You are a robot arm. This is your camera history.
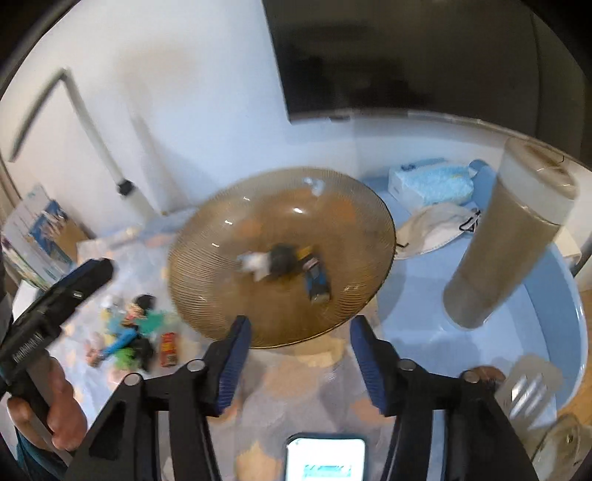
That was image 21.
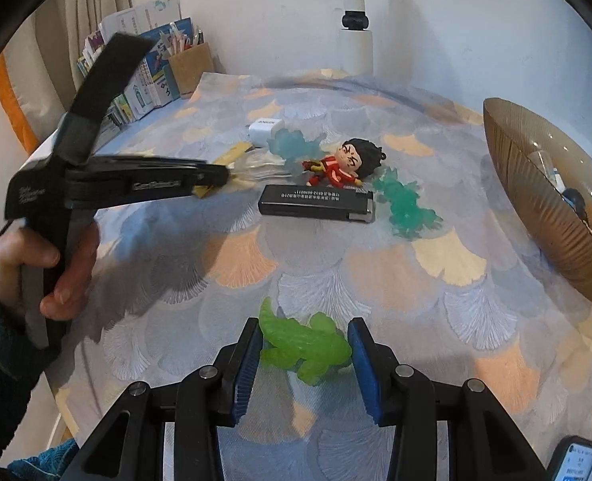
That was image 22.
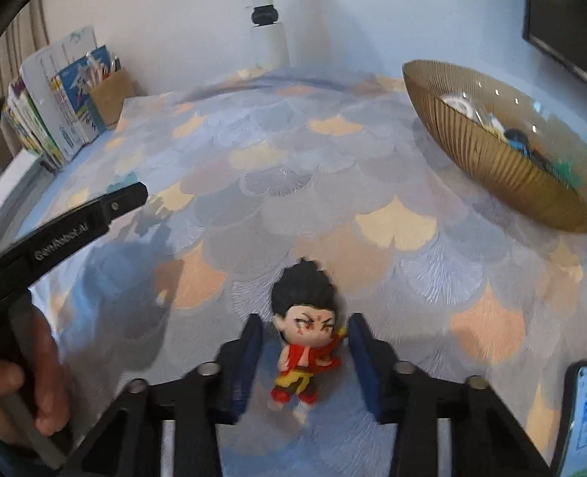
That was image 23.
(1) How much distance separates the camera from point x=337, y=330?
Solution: Point x=337, y=330 has a depth from the camera of 4.7 inches.
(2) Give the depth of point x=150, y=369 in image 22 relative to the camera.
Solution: Point x=150, y=369 in image 22 sits 4.5 inches from the camera.
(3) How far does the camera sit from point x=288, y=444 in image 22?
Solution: The distance between the lens and point x=288, y=444 in image 22 is 3.4 inches.
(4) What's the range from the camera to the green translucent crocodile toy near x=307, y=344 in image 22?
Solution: Relative to the camera, the green translucent crocodile toy near x=307, y=344 in image 22 sits at a depth of 3.8 inches.
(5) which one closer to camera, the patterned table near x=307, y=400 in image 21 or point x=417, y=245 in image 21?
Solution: From the camera's viewpoint, the closer of the patterned table near x=307, y=400 in image 21 and point x=417, y=245 in image 21 is the patterned table near x=307, y=400 in image 21.
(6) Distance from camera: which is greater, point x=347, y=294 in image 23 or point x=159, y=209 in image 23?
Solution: Looking at point x=347, y=294 in image 23 and point x=159, y=209 in image 23, the one further back is point x=159, y=209 in image 23.
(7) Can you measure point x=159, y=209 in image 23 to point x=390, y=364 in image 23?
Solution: A straight line from point x=159, y=209 in image 23 to point x=390, y=364 in image 23 would be 8.3 inches long.
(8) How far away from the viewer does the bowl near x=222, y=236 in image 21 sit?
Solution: Looking through the camera, the bowl near x=222, y=236 in image 21 is about 13.1 inches away.
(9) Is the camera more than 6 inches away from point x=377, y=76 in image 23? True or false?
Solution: true
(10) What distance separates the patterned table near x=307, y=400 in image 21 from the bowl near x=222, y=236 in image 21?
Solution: The estimated distance from the bowl near x=222, y=236 in image 21 to the patterned table near x=307, y=400 in image 21 is 10.0 inches.
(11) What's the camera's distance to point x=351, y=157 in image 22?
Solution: From the look of it, point x=351, y=157 in image 22 is 7.1 inches from the camera.
